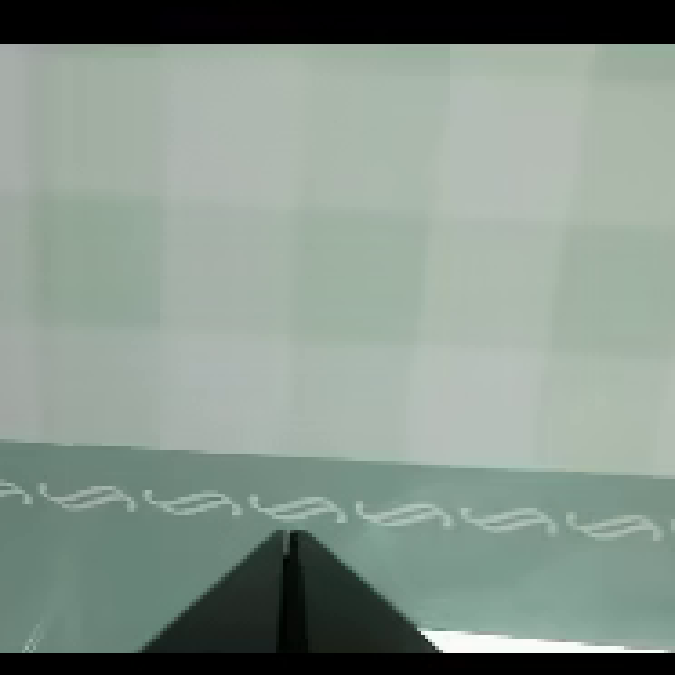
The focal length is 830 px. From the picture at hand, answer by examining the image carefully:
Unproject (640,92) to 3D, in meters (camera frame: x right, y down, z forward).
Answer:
(0.093, -0.075, 0.270)

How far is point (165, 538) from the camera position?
29.8 cm

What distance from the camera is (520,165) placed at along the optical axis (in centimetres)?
27.3

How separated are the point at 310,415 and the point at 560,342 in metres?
0.088

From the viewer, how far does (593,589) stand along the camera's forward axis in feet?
1.028

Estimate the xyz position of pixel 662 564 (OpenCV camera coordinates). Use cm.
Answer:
(11.9, 8.4, 31.1)

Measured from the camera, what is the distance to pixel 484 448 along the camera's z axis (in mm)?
296

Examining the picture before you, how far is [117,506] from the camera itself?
0.967 feet

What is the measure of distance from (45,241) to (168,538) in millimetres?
115

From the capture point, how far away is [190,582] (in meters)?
0.303

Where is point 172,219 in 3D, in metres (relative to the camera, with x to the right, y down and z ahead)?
(-0.054, -0.038, 0.271)

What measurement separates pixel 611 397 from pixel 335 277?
104 millimetres

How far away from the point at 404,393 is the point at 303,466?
4.4 centimetres

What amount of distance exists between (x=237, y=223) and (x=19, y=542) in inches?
5.62

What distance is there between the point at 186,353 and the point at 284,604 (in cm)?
13.0

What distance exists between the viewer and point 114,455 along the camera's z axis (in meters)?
0.290

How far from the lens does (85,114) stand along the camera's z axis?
0.262 metres

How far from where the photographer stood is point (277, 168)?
0.270m
